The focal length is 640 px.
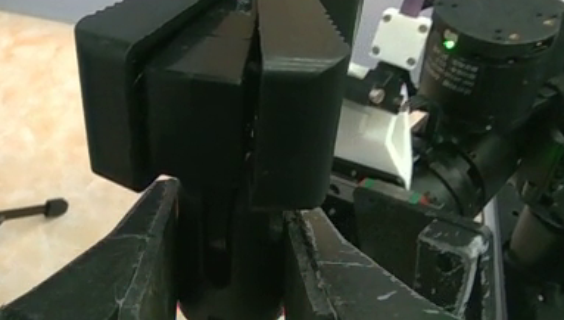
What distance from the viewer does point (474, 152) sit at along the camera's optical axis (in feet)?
1.072

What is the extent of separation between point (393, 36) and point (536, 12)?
9.7 cm

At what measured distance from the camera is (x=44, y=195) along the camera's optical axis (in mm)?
569

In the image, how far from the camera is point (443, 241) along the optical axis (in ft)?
0.790

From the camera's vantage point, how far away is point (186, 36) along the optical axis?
0.302 feet

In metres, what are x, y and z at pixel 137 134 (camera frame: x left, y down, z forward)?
(0.020, -0.004, 0.087)

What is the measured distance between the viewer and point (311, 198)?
0.091 metres

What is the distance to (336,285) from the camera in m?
0.089

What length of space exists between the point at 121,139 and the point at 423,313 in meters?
0.045

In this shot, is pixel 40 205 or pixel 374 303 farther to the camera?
pixel 40 205

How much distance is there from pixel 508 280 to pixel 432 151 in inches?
10.44

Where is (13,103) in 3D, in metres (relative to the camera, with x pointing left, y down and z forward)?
(0.290, -0.060, 0.662)

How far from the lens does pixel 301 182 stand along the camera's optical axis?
90mm

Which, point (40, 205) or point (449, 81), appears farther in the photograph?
point (40, 205)

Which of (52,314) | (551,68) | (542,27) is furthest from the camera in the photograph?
(551,68)

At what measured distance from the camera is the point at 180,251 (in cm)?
11.9

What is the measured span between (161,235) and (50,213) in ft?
1.550

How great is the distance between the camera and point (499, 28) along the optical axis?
0.289 meters

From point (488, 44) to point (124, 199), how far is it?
0.386 m

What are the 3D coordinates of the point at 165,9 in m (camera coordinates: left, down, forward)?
(0.017, -0.022, 0.091)

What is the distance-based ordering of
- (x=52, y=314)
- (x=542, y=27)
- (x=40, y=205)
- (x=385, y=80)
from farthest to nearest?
1. (x=40, y=205)
2. (x=542, y=27)
3. (x=385, y=80)
4. (x=52, y=314)

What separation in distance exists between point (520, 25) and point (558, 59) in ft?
0.154
